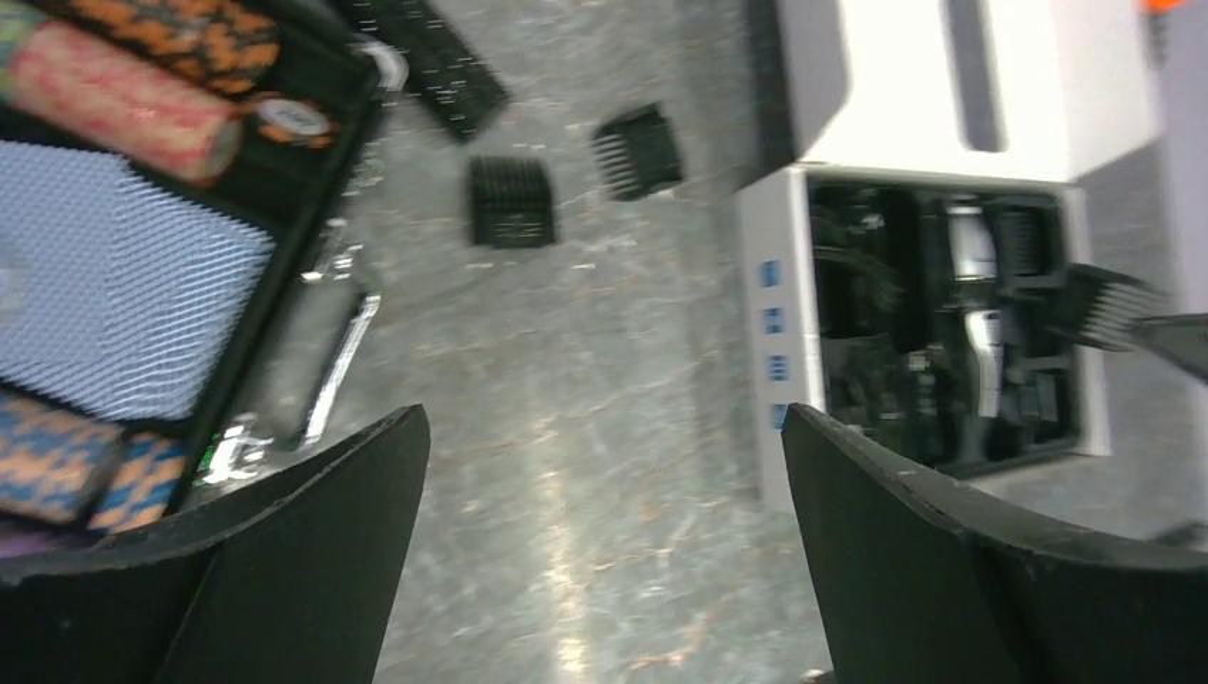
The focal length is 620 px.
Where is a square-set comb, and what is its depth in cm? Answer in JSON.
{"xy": [636, 148], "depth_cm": 37.2}
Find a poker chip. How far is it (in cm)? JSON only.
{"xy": [287, 120], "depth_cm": 28.0}
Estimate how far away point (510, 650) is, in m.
0.336
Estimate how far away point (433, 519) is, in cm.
32.4
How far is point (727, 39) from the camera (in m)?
0.416
